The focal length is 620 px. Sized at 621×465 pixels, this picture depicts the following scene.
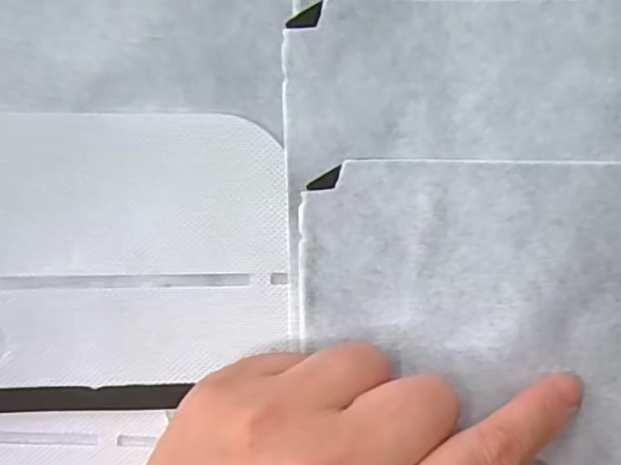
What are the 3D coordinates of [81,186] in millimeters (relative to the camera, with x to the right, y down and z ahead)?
(-74, -15, 214)

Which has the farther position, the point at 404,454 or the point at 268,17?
the point at 268,17

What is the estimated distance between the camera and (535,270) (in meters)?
0.20

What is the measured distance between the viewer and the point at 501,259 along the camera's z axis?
7.88 inches

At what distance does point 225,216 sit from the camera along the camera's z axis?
0.21 metres

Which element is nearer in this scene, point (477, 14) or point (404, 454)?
point (404, 454)

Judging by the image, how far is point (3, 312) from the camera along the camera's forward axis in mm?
216

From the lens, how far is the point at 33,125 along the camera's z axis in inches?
8.37

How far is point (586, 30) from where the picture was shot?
0.20m

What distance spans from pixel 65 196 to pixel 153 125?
37mm

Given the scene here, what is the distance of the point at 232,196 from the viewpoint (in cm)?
21.1

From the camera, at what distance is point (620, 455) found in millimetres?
192

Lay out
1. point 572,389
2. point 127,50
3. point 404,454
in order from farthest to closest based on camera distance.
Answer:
point 127,50 → point 572,389 → point 404,454

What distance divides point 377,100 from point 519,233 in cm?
6.4

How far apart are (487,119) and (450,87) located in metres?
0.02

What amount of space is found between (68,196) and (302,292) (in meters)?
0.08

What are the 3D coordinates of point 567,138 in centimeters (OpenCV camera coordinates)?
(8.5, -3.1, 19.8)

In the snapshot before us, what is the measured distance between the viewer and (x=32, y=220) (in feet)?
0.71

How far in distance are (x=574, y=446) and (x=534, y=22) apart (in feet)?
0.46

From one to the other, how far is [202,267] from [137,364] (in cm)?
3.9

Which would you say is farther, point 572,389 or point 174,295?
point 174,295

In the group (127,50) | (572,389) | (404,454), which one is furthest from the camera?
(127,50)

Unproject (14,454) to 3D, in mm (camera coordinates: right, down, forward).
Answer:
(-103, 78, 230)
